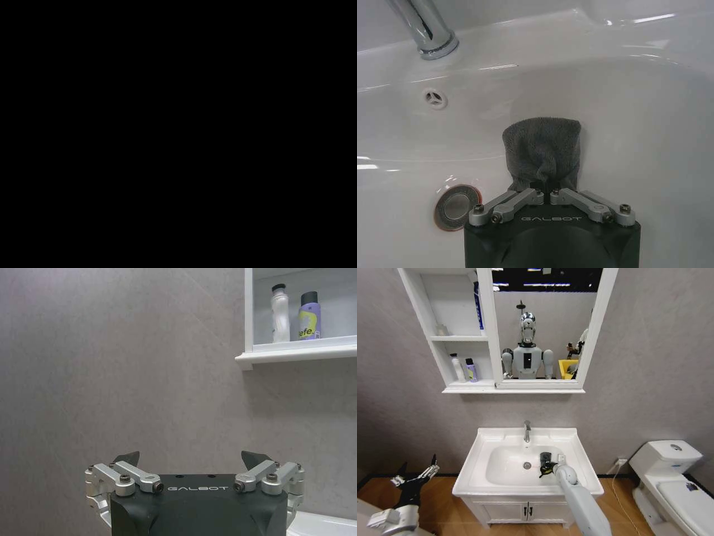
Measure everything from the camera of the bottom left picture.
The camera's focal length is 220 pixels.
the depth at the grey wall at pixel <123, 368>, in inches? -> About 29.9 inches.
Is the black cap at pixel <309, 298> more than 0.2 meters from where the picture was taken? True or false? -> True.
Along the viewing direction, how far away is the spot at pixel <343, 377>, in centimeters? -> About 51.6 centimeters.
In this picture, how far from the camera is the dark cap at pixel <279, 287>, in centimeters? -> About 51.1 centimeters.
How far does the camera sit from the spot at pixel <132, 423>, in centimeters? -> About 74.3 centimeters.
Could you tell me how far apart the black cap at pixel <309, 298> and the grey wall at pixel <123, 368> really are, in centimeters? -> About 57.1 centimeters.
